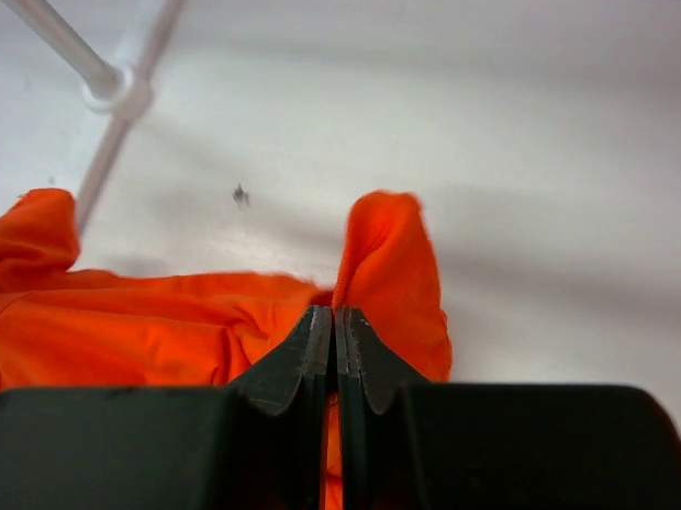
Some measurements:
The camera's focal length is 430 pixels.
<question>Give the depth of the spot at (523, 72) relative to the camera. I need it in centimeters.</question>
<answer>Around 36.2 centimeters.</answer>
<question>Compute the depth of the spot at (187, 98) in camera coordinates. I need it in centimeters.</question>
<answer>The spot at (187, 98) sits about 41.4 centimeters away.</answer>
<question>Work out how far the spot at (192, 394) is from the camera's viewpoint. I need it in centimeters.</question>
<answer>It's about 3.4 centimeters away.</answer>
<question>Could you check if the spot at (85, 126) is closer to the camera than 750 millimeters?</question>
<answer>Yep.</answer>
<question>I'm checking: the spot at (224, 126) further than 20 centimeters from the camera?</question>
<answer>Yep.</answer>
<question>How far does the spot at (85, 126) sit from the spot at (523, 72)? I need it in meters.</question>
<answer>Somewhere around 0.396 meters.</answer>
